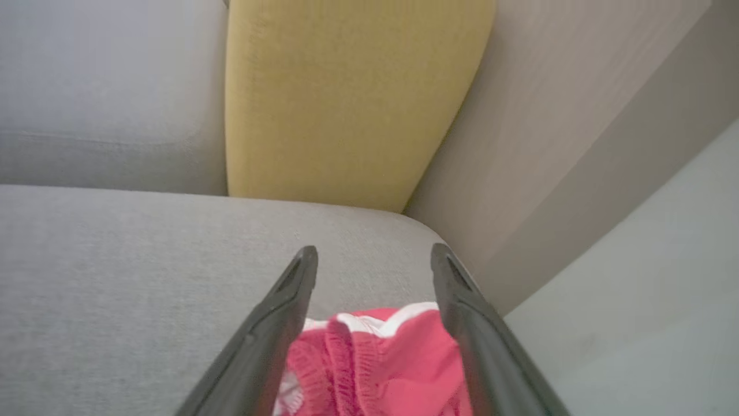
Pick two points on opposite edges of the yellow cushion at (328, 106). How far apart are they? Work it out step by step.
Actual size ≈ 30.9 cm
Opposite edges: (226, 106), (459, 106)
Apparent size = 459 − 226 = 233 px
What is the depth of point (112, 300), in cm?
18.7
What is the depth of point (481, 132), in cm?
41.3
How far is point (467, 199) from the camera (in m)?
0.437
